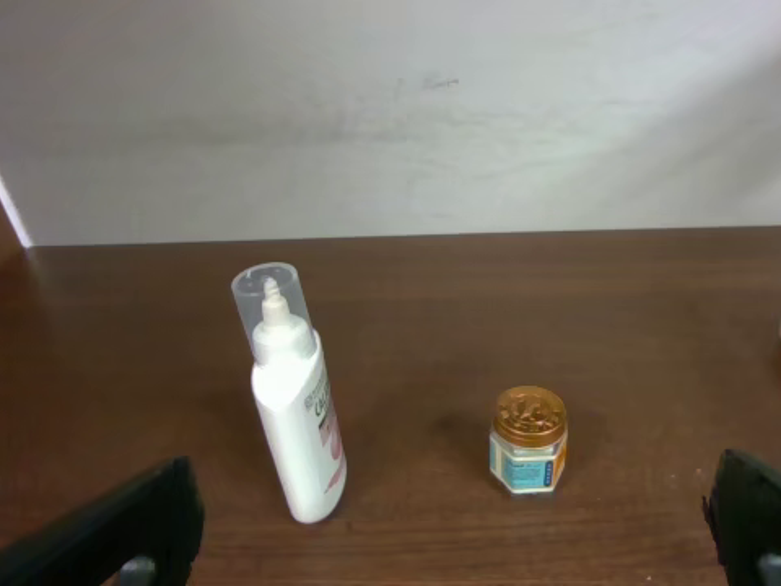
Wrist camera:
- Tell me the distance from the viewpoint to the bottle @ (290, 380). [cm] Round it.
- approx. 24 cm
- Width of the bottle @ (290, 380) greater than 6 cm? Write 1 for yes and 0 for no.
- 0
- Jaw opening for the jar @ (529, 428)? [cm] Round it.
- approx. 4 cm
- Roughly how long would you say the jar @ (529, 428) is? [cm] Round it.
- approx. 6 cm
